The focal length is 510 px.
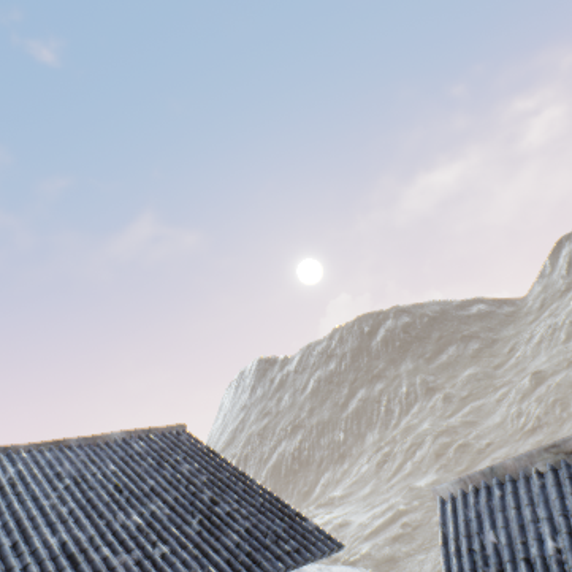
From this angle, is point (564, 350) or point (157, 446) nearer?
point (157, 446)

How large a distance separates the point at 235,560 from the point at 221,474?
2.49 m

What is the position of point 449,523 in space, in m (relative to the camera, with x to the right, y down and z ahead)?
(2.15, 3.12, 7.86)

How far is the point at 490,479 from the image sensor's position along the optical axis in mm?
7694

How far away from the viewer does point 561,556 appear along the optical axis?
6.48m

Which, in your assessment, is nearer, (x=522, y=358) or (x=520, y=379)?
(x=520, y=379)

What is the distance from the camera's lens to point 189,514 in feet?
28.4

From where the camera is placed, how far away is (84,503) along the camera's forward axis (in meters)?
8.21

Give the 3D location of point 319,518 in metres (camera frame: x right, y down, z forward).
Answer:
(3.29, 26.61, 66.60)

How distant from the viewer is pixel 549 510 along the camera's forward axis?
6.86m

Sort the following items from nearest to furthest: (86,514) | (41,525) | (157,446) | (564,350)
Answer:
(41,525)
(86,514)
(157,446)
(564,350)

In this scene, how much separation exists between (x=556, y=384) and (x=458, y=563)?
2449 inches

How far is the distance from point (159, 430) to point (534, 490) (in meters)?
7.29

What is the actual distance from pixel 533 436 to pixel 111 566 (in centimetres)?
5767

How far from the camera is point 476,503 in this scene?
25.1 ft

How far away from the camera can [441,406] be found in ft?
266

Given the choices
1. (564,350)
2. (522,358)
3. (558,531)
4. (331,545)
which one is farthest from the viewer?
(522,358)

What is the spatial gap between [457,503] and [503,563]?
1.05 m

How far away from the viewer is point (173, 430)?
1171 cm

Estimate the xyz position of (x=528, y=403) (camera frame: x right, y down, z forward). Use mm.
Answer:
(27039, 12375, 63991)

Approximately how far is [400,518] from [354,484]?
2536 cm

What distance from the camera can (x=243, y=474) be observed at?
10356mm

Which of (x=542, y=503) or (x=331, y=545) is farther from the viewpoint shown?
(x=331, y=545)
